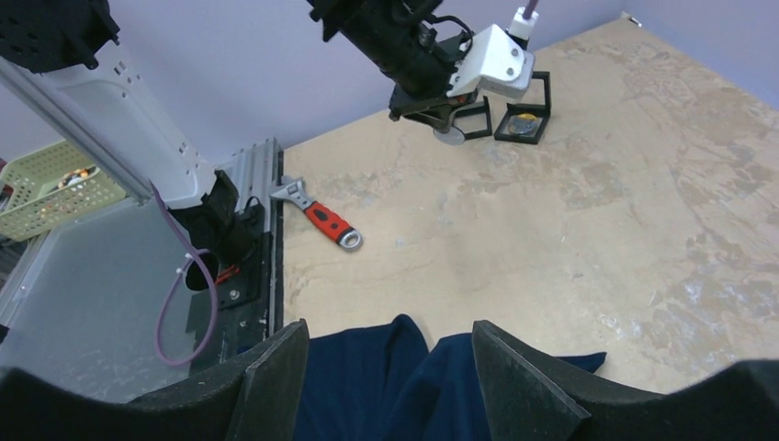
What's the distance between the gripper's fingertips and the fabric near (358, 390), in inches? ~13.1 inches
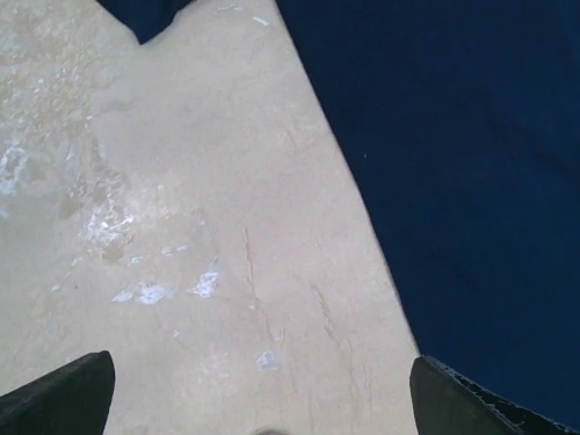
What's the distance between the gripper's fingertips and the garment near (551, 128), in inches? ~10.8 inches
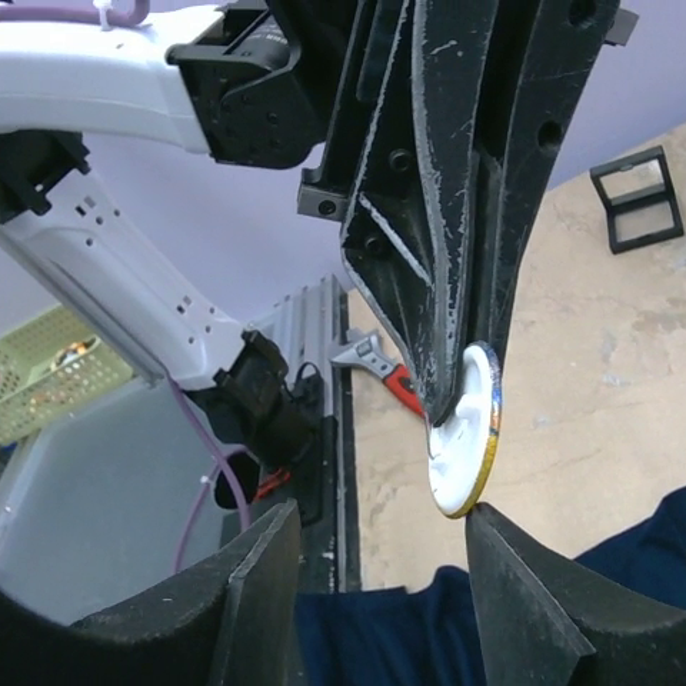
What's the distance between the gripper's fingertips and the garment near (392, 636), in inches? ~13.1 inches
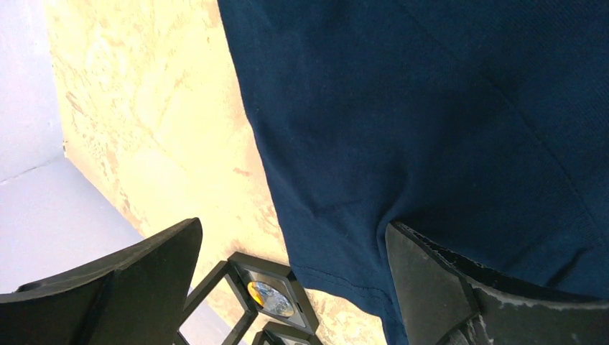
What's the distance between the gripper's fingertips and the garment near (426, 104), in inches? ~3.1 inches
